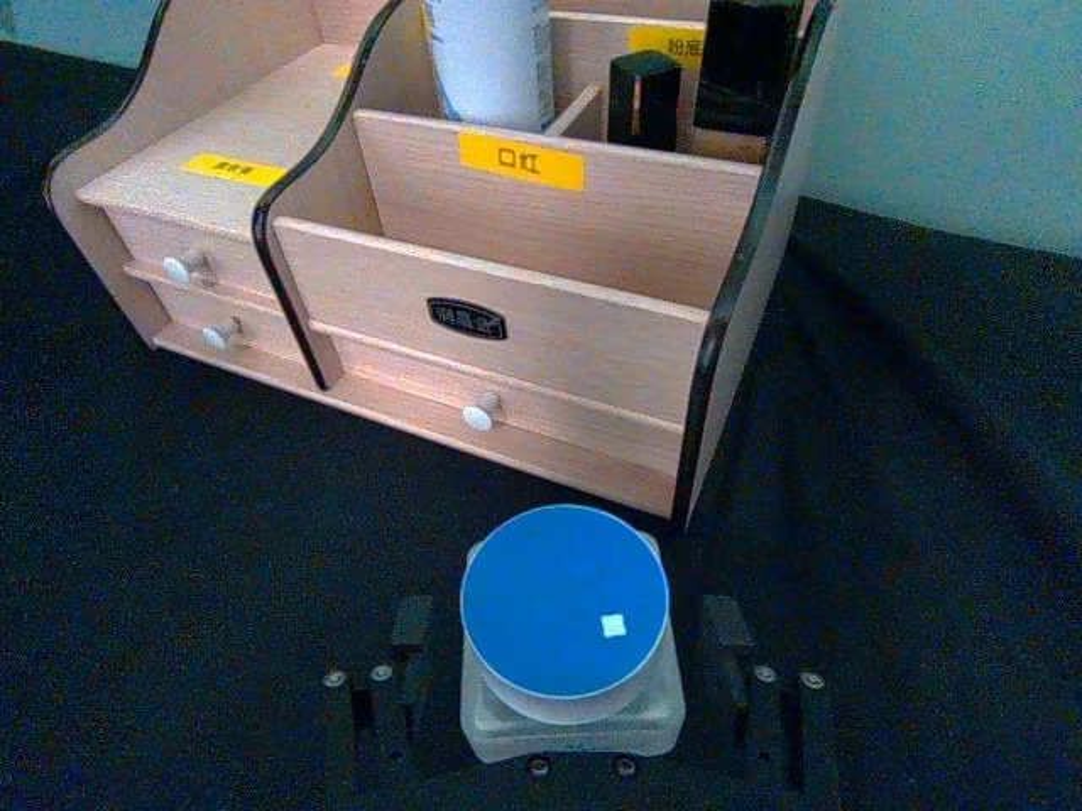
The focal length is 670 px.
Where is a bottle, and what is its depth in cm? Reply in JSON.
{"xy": [491, 46], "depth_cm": 23.0}
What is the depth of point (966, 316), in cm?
29.9
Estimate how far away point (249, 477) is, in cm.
27.4
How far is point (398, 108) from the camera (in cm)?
28.3
